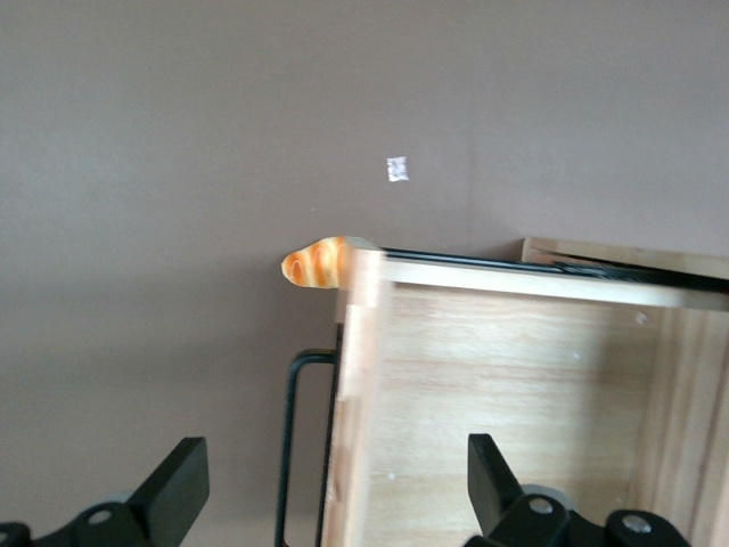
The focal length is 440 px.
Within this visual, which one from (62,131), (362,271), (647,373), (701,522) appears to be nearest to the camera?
(362,271)

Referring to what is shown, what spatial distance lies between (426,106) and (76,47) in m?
0.408

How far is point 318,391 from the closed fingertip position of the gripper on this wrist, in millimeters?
436

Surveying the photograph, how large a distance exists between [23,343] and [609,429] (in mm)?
658

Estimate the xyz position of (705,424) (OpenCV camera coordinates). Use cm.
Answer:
(22.9, 9.8, 29.8)

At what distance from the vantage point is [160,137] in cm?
52.0

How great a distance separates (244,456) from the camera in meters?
0.588

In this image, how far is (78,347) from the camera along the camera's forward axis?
21.39 inches

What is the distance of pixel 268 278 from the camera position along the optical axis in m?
0.557

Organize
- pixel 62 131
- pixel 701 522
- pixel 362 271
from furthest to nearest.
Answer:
pixel 62 131, pixel 701 522, pixel 362 271

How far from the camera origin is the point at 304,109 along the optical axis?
0.533 meters

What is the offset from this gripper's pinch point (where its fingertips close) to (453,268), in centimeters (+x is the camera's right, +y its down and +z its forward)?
(6.9, -6.0, 13.2)

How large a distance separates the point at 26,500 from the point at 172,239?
386mm

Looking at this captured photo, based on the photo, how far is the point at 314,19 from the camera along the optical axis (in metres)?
0.520

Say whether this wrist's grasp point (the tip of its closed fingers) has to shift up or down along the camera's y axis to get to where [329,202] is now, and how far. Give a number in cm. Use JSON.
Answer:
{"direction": "up", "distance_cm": 15.0}

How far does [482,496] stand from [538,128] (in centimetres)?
54.5

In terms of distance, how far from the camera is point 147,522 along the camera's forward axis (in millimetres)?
108

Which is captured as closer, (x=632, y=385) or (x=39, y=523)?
(x=632, y=385)

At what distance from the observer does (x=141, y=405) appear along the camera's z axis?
562 mm

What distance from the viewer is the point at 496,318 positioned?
37.4 cm

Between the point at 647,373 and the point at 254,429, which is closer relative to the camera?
the point at 647,373

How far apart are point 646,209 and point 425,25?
0.383m

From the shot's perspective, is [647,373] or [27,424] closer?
[647,373]

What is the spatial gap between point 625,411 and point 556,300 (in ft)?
0.422

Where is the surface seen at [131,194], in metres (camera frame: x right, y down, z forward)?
(-0.283, -0.103, 0.525)

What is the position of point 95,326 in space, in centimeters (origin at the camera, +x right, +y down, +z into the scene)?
(-33.7, 5.7, 54.2)

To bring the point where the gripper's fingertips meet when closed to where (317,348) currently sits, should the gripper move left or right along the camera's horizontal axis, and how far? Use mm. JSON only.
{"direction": "left", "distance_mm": 54}
